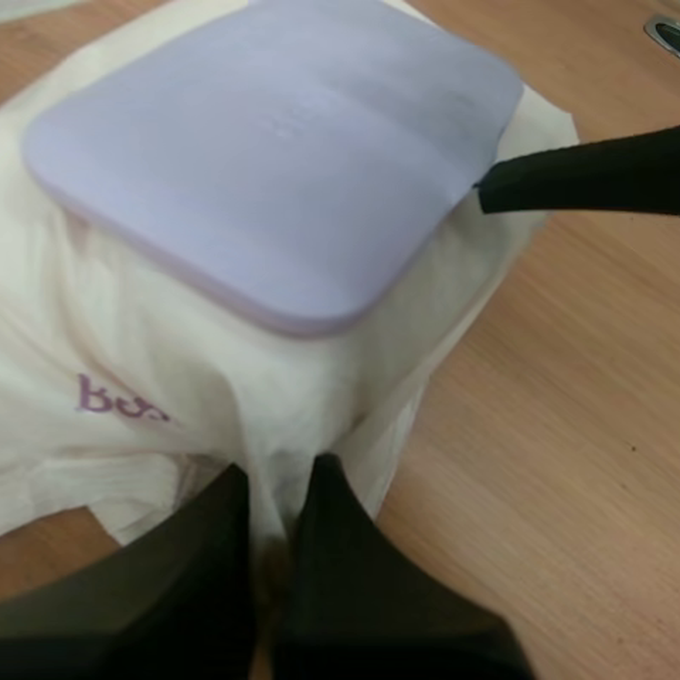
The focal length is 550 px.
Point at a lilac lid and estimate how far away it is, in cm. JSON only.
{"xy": [275, 142], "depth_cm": 11.4}
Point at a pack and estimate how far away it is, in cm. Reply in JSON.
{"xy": [14, 356], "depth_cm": 12.1}
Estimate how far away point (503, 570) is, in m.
0.16
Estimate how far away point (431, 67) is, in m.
0.14
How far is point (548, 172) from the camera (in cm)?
10.3
